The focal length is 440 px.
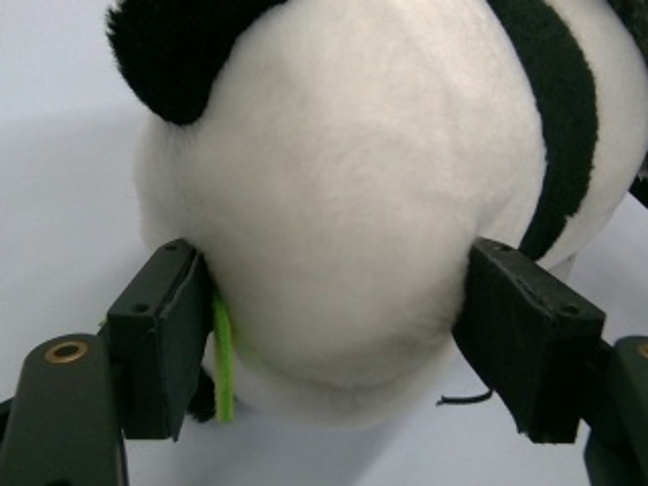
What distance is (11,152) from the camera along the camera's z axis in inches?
6.97

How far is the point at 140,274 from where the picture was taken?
81 mm

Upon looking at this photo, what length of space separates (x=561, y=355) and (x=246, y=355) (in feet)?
0.22

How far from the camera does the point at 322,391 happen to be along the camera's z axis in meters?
0.10

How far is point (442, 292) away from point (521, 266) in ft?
0.05

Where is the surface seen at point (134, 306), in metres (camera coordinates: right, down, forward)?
(-0.031, 0.011, 0.071)

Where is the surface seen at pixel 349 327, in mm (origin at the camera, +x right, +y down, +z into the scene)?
(5, 17, 91)

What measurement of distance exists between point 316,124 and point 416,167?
30 mm

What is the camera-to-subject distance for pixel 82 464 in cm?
4.8

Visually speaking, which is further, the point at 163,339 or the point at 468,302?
the point at 468,302

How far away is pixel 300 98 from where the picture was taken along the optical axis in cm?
7.7

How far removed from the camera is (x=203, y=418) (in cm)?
15.5

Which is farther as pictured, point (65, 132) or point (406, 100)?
point (65, 132)

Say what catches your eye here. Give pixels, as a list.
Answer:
- green thread [223, 355]

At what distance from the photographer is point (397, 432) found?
0.19 metres

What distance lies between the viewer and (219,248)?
9.0cm

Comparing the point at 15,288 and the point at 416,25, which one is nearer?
the point at 416,25

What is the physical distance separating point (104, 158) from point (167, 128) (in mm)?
131
